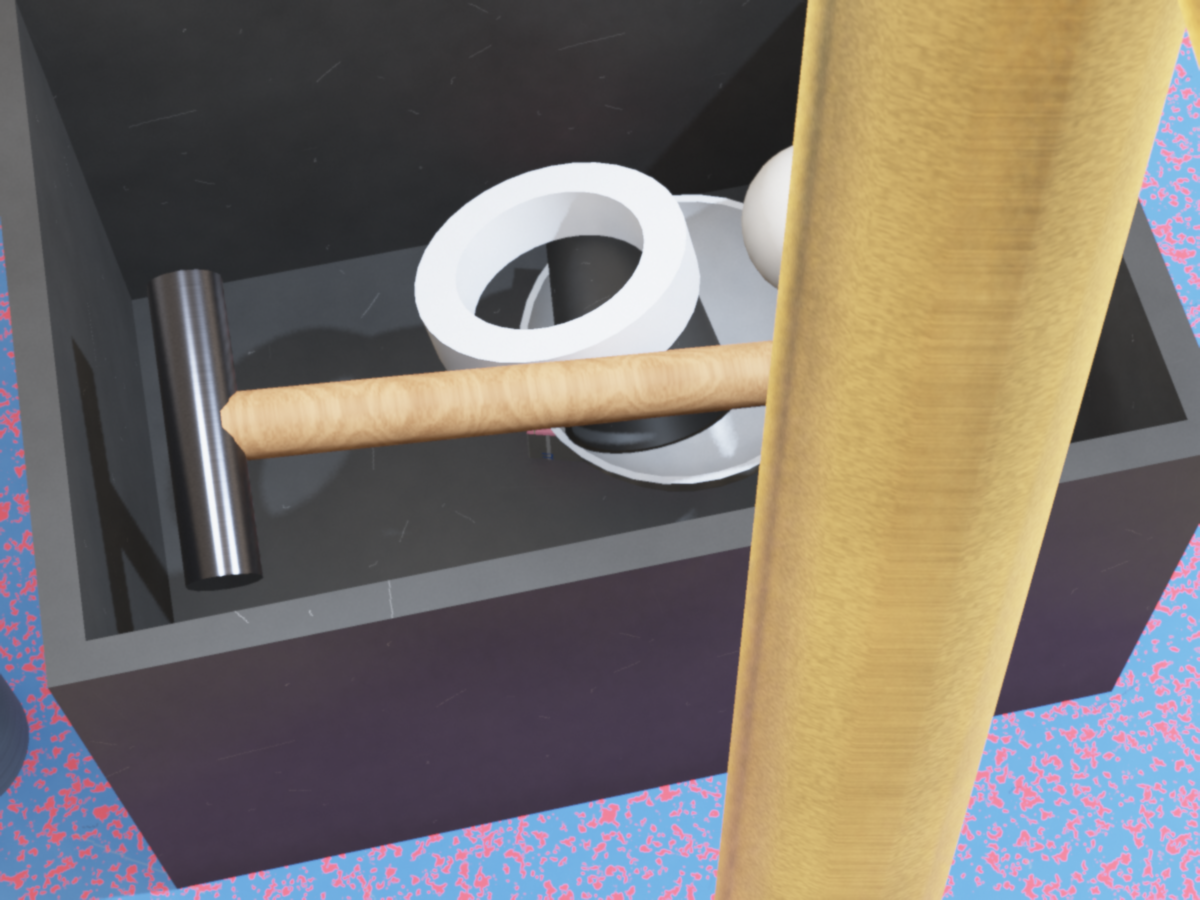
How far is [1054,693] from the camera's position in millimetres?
901

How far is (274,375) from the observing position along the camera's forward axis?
3.251ft

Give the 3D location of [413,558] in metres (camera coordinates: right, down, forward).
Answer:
(-0.082, 0.048, 0.946)

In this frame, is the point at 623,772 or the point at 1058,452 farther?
the point at 623,772

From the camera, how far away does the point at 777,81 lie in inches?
38.21

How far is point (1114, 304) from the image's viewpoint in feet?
2.546

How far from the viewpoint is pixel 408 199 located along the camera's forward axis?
38.93 inches

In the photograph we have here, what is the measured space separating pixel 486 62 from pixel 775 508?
20.20 inches

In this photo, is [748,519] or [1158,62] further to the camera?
[748,519]

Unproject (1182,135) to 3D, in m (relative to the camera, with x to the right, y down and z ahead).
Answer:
(0.285, -0.154, 1.051)

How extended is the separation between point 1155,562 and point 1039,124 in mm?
490

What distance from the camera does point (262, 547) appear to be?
37.38 inches

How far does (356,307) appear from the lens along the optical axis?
1008 millimetres

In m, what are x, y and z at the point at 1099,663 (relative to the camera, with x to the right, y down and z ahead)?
(0.205, 0.087, 0.880)

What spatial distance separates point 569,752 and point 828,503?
1.430 ft

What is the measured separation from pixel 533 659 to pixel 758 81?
336mm

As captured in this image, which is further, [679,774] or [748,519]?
[679,774]

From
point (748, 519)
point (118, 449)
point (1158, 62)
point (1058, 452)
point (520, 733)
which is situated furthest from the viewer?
point (118, 449)

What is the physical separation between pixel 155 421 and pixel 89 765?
0.539ft

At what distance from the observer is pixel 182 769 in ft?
2.524

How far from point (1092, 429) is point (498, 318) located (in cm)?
30.0

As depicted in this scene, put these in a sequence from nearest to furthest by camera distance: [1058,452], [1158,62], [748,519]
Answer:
[1158,62], [1058,452], [748,519]

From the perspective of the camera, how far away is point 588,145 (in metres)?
0.982
